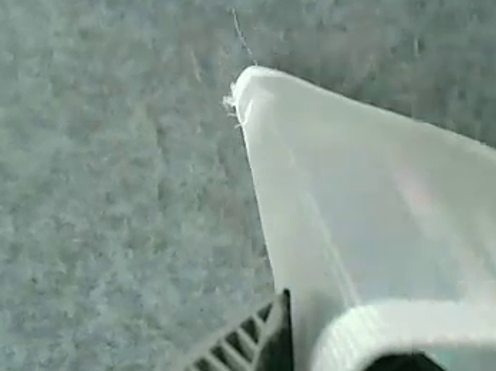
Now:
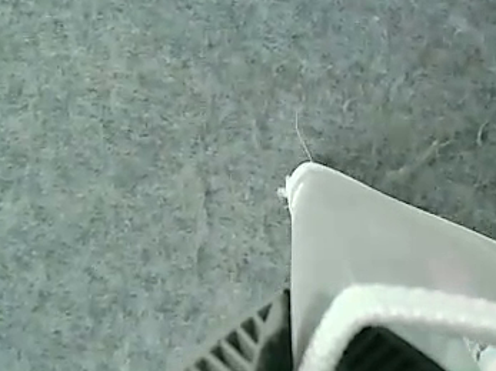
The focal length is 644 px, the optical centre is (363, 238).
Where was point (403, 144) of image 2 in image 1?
[342, 63]
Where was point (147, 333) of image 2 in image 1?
[120, 270]
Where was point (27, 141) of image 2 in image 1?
out of view
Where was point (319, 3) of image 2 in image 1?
out of view
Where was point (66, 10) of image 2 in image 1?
out of view
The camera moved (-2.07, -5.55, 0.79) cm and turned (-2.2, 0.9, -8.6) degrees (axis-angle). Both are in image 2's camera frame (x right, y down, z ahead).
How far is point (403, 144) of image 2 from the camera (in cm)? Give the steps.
In image 1: (342, 63)
Lens distortion: small
Corrected for the turn = (342, 63) rotated by (2.2, -0.9, 8.6) degrees = (360, 34)
Shift in y = 34 - 144 = -110 px
Pixels from centre = 34 - 238 = -204 px
Depth = (focal length * move down - pixels from centre * move ahead) / shift = (644 * (-5.55) - (-204) * 0.79) / (-110) = (-3574.2 - (-161.16)) / (-110) = -3413.04 / (-110) = 31.0 cm
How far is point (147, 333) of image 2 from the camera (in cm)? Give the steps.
In image 1: (120, 270)
Lens distortion: small
Corrected for the turn = (120, 270) rotated by (2.2, -0.9, 8.6) degrees = (108, 208)
Shift in y = 208 - 333 = -125 px
Pixels from centre = 208 - 238 = -30 px
Depth = (focal length * move down - pixels from centre * move ahead) / shift = (644 * (-5.55) - (-30) * 0.79) / (-125) = (-3574.2 - (-23.7)) / (-125) = -3550.5 / (-125) = 28.4 cm
